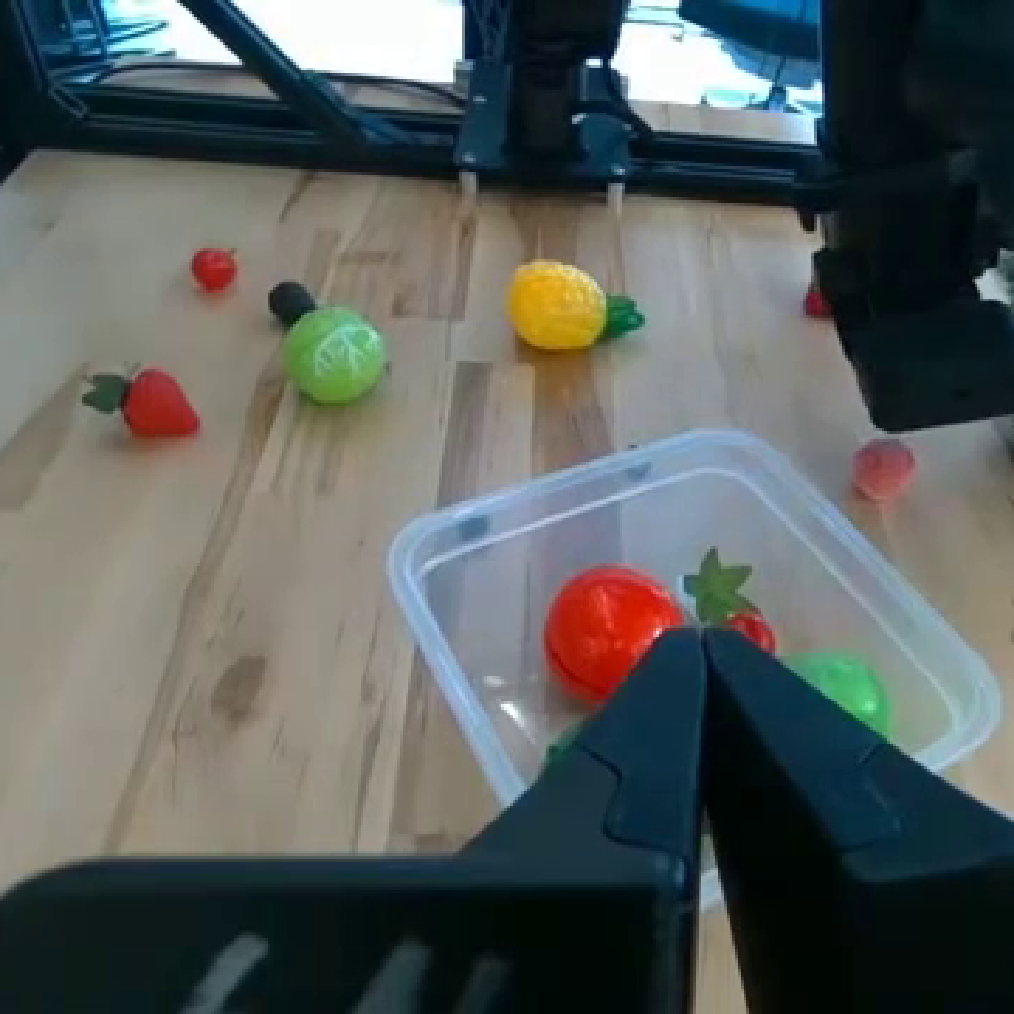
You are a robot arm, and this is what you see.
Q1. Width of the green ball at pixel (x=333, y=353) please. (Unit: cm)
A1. About 5.0 cm, judging by the image.

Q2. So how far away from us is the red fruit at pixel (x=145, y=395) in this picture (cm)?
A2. It's about 43.4 cm away.

